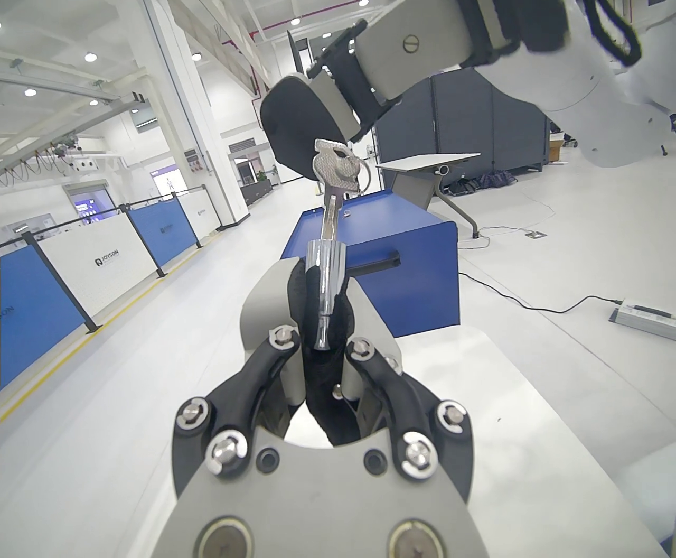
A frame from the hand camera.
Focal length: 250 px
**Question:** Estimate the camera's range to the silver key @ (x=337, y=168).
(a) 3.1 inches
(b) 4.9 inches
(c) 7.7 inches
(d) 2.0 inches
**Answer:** (b) 4.9 inches

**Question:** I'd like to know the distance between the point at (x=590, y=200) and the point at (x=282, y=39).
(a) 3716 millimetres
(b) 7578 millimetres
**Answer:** (b) 7578 millimetres

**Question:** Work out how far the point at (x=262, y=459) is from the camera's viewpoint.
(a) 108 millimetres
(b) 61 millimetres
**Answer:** (b) 61 millimetres

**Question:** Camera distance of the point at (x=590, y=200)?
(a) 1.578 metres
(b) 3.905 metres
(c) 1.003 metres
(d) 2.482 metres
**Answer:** (d) 2.482 metres

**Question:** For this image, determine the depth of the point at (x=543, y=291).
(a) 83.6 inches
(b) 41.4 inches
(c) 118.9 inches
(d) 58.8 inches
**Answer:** (d) 58.8 inches

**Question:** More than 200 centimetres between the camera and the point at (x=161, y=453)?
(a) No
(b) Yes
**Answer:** (a) No

